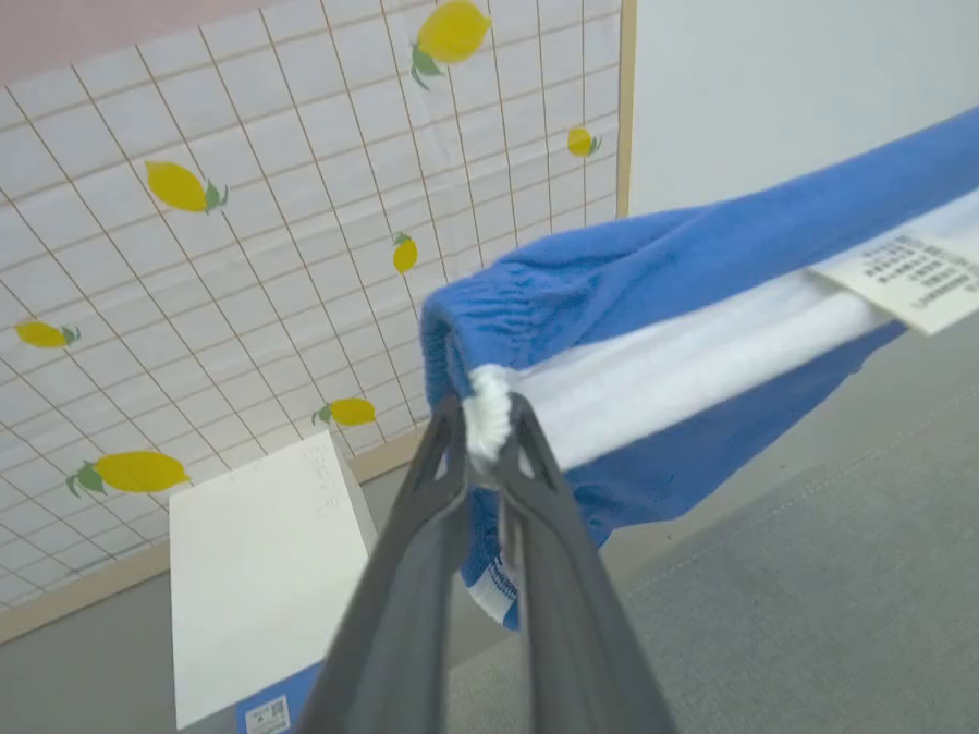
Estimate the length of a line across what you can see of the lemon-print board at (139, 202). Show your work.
Real size ≈ 46.9 cm
Opposite edges: (86, 54), (235, 466)
Apparent size = sqrt((235 - 86)^2 + (466 - 54)^2) = 438 px
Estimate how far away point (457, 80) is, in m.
0.51
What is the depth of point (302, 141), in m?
0.49
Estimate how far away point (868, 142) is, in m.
1.07
